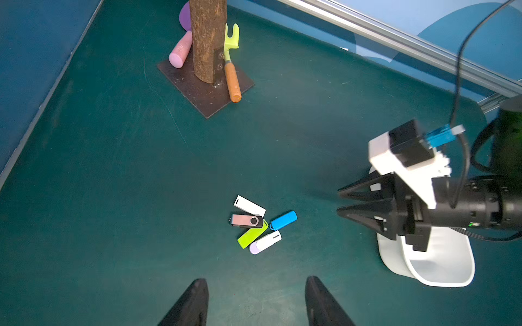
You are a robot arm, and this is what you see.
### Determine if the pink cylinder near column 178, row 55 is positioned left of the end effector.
Yes

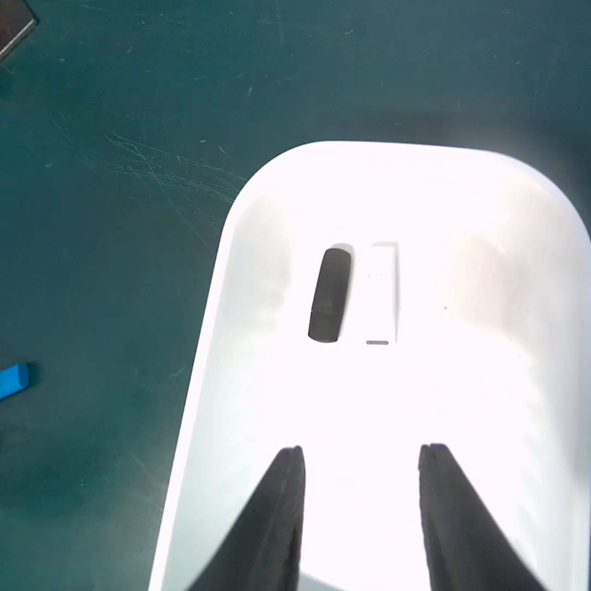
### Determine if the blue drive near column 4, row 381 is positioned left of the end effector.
Yes

